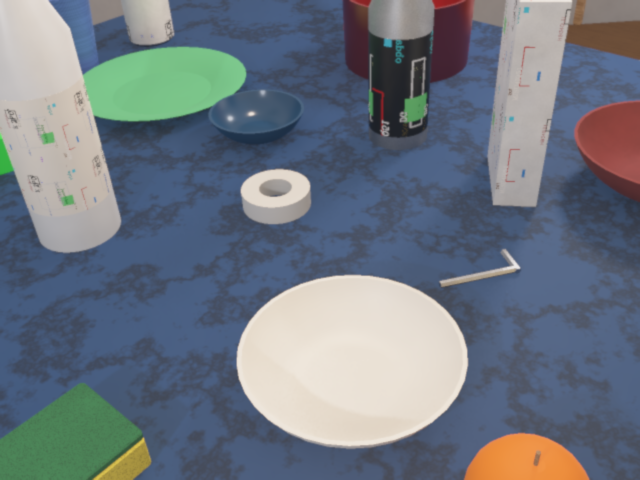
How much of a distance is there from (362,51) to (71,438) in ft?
2.02

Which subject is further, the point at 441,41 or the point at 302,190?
the point at 441,41

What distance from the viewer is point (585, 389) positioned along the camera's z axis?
18.81 inches

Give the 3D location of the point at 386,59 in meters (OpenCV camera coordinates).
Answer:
(0.066, -0.180, 0.690)

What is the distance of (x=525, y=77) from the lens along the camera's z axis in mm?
577

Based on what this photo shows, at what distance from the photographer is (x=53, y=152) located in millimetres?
568

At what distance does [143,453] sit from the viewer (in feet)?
1.42

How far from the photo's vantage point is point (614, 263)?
1.911 feet

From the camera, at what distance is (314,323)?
523mm

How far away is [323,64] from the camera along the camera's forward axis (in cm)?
93.8

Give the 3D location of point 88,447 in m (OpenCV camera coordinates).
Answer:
(-0.140, 0.125, 0.418)

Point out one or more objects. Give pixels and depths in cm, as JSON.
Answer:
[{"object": "box", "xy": [525, 97], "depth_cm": 58.7}, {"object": "hex key", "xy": [484, 274], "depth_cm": 57.1}]

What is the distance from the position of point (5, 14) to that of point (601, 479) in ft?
1.70

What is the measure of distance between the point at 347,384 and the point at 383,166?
300mm

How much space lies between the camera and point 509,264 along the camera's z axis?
0.58m

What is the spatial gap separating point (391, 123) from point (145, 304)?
0.33 m

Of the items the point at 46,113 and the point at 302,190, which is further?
the point at 302,190

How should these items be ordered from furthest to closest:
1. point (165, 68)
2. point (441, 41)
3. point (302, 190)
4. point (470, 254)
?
1. point (165, 68)
2. point (441, 41)
3. point (302, 190)
4. point (470, 254)
